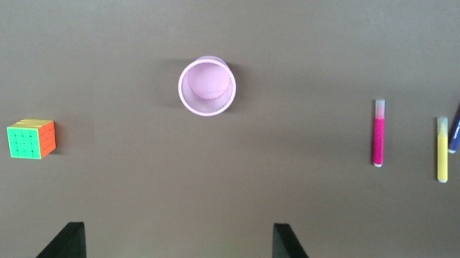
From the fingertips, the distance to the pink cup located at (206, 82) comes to 440 millimeters.
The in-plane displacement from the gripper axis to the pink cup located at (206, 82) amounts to 24 millimeters right and 100 millimeters up.
